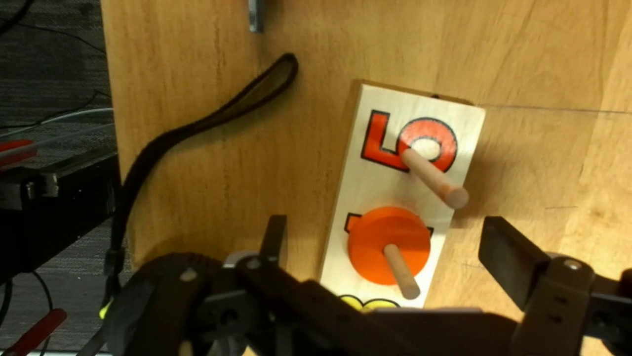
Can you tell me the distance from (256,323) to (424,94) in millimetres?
119

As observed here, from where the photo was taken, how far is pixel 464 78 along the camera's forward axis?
0.532 feet

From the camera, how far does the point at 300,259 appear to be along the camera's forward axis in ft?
0.621

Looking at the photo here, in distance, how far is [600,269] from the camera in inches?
7.48

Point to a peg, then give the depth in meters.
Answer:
(401,272), 0.144 meters

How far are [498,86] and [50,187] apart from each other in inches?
14.44

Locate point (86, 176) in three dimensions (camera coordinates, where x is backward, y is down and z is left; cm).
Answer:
(-56.4, -0.6, 35.9)

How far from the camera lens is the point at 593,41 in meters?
0.157

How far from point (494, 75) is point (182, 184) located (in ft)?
0.504

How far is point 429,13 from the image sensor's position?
15.5 centimetres

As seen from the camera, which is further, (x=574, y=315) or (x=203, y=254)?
(x=203, y=254)

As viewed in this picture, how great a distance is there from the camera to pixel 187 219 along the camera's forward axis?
182 mm

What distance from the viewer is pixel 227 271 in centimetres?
11.8

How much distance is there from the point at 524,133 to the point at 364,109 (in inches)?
3.02

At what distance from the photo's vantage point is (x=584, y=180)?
175 millimetres

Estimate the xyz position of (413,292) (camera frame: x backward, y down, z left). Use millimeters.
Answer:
(-134, 42, -35)

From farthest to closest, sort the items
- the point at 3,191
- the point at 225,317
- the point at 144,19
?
the point at 3,191 → the point at 144,19 → the point at 225,317

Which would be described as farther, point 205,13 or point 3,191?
point 3,191

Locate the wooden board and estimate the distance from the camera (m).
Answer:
[405, 198], 0.172 m
